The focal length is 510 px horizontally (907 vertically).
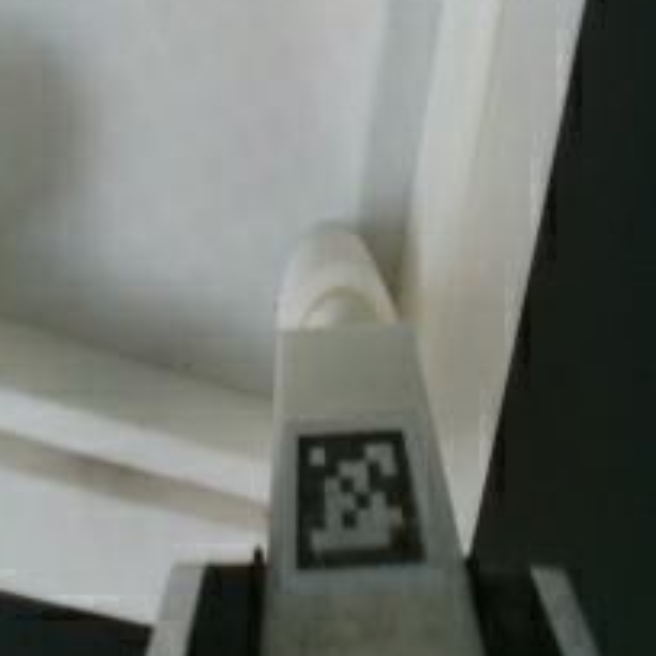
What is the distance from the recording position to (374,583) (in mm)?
72

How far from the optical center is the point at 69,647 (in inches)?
6.72

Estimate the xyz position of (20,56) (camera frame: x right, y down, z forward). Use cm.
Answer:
(-8.2, -4.1, 13.6)

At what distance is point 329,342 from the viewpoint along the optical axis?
10.0 cm

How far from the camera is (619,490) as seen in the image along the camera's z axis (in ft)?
0.60

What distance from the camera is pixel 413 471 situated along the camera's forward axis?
0.08m

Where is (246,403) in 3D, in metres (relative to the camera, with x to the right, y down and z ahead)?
(-0.025, 0.013, 0.155)

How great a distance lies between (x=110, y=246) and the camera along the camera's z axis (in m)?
0.15

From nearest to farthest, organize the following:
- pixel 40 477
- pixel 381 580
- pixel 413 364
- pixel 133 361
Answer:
1. pixel 381 580
2. pixel 413 364
3. pixel 40 477
4. pixel 133 361

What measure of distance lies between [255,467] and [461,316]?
0.06 m

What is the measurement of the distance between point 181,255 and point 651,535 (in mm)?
178

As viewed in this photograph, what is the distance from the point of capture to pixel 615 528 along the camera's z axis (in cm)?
18.7

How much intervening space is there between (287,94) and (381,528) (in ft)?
0.29

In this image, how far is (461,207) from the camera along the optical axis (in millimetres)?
130

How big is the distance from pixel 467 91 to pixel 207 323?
8.3cm

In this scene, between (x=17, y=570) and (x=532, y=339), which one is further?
(x=532, y=339)

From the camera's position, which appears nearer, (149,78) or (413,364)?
(413,364)
